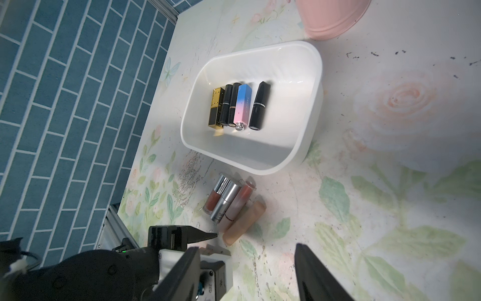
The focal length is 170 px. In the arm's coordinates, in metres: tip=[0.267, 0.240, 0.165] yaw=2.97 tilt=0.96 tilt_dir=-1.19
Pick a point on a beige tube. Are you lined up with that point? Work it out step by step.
Beige tube: pixel (244, 221)
Going straight down, the gripper lands at: (316, 232)
Gap right in the picture ≈ -0.100 m
Gap up in the picture ≈ 0.010 m
Picture right, in the arm's axes = (cos(yaw), sin(yaw)) = (cos(2.97), sin(2.97)) = (-0.985, 0.171)
Picture up, in the arm's axes = (-sin(yaw), cos(yaw)) = (-0.171, -0.985)
Move = gap right * picture right + gap up * picture up = -0.100 * (-0.985, 0.171) + 0.010 * (-0.171, -0.985) = (0.097, -0.027) m
Goal = tip + move = (0.267, 0.240) + (0.097, -0.027) = (0.364, 0.213) m
Length of the move = sqrt(0.097^2 + (-0.027)^2) = 0.101 m
Lined up (within 0.02 m)? 0.101 >= 0.02, so no
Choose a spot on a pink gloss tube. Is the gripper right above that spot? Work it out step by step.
Pink gloss tube: pixel (240, 201)
Going straight down, the gripper lands at: (316, 232)
Gap right in the picture ≈ -0.109 m
Gap up in the picture ≈ 0.038 m
Picture right, in the arm's axes = (cos(yaw), sin(yaw)) = (cos(2.97), sin(2.97)) = (-0.985, 0.171)
Picture up, in the arm's axes = (-sin(yaw), cos(yaw)) = (-0.171, -0.985)
Move = gap right * picture right + gap up * picture up = -0.109 * (-0.985, 0.171) + 0.038 * (-0.171, -0.985) = (0.101, -0.056) m
Goal = tip + move = (0.267, 0.240) + (0.101, -0.056) = (0.368, 0.184) m
Length of the move = sqrt(0.101^2 + (-0.056)^2) = 0.115 m
Lined up (within 0.02 m)? 0.115 >= 0.02, so no
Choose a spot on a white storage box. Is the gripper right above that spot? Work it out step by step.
White storage box: pixel (286, 117)
Going straight down, the gripper lands at: (316, 232)
Gap right in the picture ≈ -0.028 m
Gap up in the picture ≈ 0.161 m
Picture right, in the arm's axes = (cos(yaw), sin(yaw)) = (cos(2.97), sin(2.97)) = (-0.985, 0.171)
Picture up, in the arm's axes = (-sin(yaw), cos(yaw)) = (-0.171, -0.985)
Move = gap right * picture right + gap up * picture up = -0.028 * (-0.985, 0.171) + 0.161 * (-0.171, -0.985) = (0.000, -0.163) m
Goal = tip + move = (0.267, 0.240) + (0.000, -0.163) = (0.267, 0.077) m
Length of the move = sqrt(0.000^2 + (-0.163)^2) = 0.163 m
Lined up (within 0.02 m)? 0.163 >= 0.02, so no
